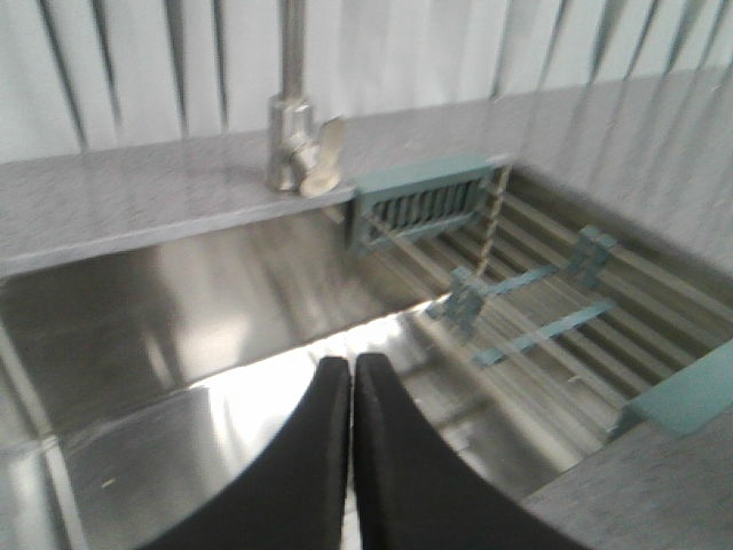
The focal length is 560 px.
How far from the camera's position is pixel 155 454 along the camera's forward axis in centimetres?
51.2

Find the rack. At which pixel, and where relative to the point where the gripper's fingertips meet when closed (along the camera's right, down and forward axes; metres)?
[527, 298], offset (0.186, 0.020, 0.472)

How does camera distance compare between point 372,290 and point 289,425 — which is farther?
point 372,290

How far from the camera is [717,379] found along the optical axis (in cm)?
40.0

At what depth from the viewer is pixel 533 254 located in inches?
24.81

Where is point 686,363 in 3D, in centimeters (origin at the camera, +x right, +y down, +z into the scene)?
(30.1, 10.1, 50.7)

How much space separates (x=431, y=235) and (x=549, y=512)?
38.0 centimetres

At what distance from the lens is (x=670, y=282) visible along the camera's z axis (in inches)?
21.67

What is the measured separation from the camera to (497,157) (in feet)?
2.26

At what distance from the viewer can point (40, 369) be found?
1.609ft

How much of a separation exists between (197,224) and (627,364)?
431 millimetres

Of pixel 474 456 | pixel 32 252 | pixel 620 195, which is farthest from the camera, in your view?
pixel 620 195

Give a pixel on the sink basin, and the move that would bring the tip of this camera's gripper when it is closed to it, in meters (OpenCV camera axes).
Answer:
[138,332], offset (-0.200, 0.047, 0.417)

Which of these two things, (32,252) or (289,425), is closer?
(289,425)

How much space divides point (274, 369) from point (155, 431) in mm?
131

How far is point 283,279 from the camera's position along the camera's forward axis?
0.60 m

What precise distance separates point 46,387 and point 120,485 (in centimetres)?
10.9

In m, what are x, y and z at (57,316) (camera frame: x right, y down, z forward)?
(-0.244, 0.055, 0.478)

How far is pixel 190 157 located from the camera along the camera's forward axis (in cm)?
59.8
